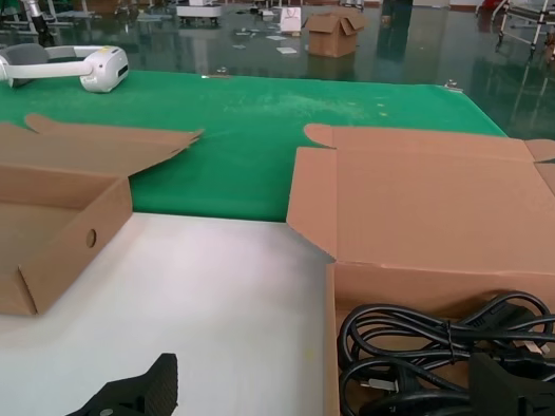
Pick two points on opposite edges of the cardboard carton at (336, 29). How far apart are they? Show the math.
True size ~ 40.2 cm
Edges: (333, 9), (341, 56)
Size in the image = sqrt((341 - 333)**2 + (56 - 9)**2) = 48 px
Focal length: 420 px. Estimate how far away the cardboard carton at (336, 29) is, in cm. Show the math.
Distance = focal length * true size / size in the image = 420 * 40.2 / 48 = 351.8 cm
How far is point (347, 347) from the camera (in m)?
0.306
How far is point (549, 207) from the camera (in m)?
0.402
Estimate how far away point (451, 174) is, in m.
0.444
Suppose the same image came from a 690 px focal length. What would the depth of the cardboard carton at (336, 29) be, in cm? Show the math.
Distance = focal length * true size / size in the image = 690 * 40.2 / 48 = 577.9 cm
